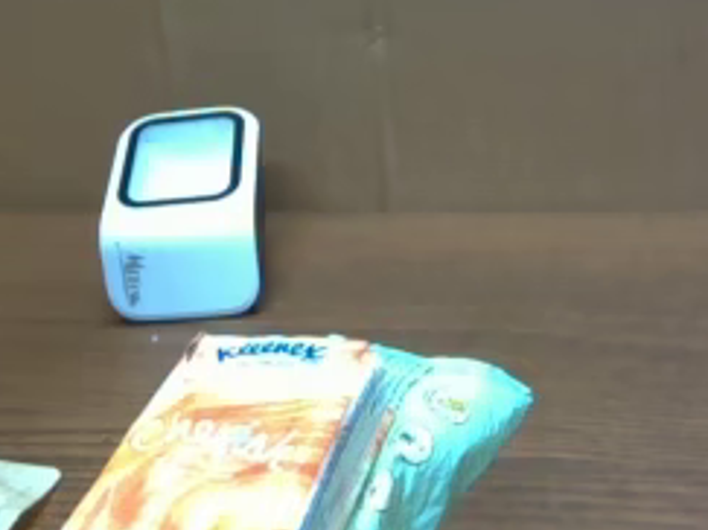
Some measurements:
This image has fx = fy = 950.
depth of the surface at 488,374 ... 10.6 in
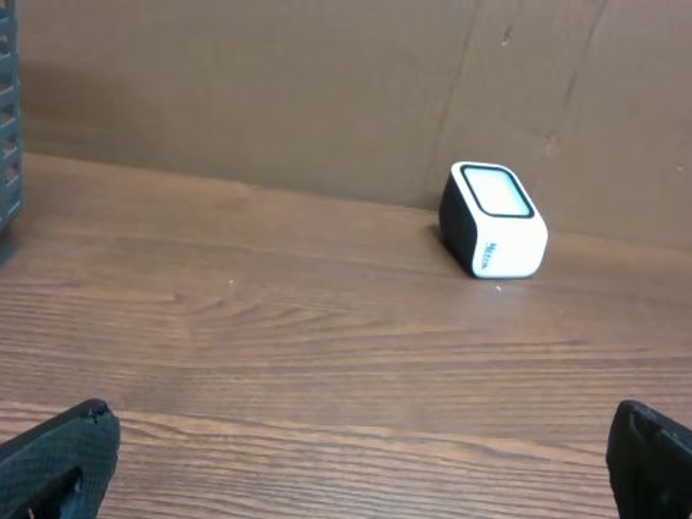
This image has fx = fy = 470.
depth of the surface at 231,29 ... 21.0 in
